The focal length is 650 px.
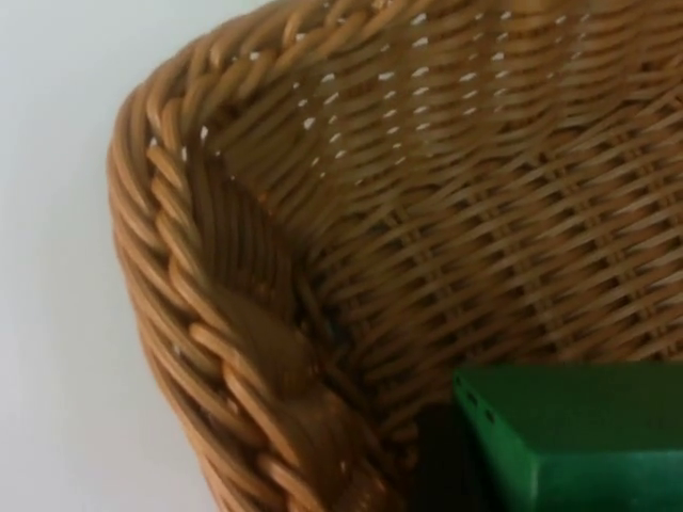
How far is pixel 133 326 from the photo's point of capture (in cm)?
17.0

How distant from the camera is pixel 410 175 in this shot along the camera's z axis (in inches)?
6.69

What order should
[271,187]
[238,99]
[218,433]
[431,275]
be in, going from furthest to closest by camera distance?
[431,275] > [271,187] > [238,99] > [218,433]

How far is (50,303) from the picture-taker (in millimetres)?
169

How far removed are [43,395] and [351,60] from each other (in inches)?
4.30

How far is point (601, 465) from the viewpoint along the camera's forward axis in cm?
7.7

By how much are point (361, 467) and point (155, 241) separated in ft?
0.200

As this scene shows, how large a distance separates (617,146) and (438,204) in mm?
55

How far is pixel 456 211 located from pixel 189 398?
9.7 centimetres

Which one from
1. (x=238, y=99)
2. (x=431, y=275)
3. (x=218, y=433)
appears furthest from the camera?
(x=431, y=275)

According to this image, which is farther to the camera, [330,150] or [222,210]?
[330,150]

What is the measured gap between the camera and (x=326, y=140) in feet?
0.480

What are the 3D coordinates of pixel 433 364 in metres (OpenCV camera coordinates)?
(0.022, 0.024, 0.162)

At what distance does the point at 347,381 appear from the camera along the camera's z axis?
155 millimetres

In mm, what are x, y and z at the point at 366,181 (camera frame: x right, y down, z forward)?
(5, -22, 165)

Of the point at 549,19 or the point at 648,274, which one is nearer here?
the point at 549,19

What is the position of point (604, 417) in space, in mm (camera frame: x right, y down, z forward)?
(35, 20, 90)

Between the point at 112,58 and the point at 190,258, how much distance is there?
11.0 cm

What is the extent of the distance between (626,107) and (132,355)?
0.495 feet

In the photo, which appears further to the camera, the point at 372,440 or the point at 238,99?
the point at 372,440

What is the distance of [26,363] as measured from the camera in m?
0.164

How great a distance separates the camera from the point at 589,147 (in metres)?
0.185

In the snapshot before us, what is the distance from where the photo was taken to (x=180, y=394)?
0.338 feet
